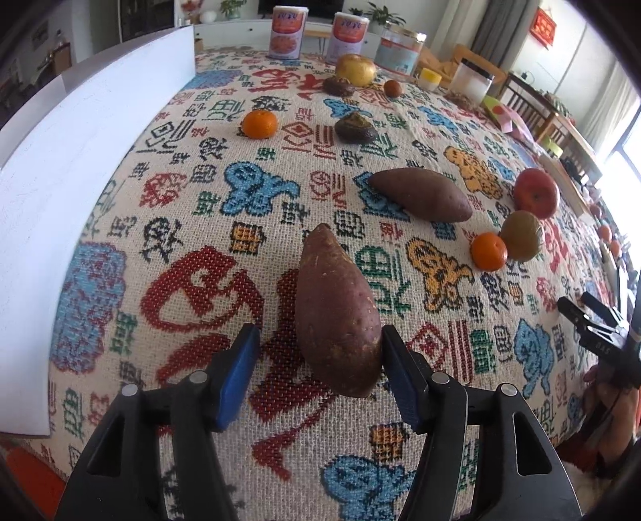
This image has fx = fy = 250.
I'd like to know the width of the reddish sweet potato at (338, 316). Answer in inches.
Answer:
Something like 1.4 in.
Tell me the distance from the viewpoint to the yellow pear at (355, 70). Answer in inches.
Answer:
Roughly 11.1 in from the viewpoint.
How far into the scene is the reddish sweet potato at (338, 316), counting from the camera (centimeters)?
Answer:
That's 9.7 cm.
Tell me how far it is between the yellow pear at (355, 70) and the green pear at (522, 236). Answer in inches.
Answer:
Looks like 12.4 in.
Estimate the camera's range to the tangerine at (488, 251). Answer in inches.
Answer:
Approximately 6.3 in.
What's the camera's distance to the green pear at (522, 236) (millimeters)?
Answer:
Looks like 162 mm.
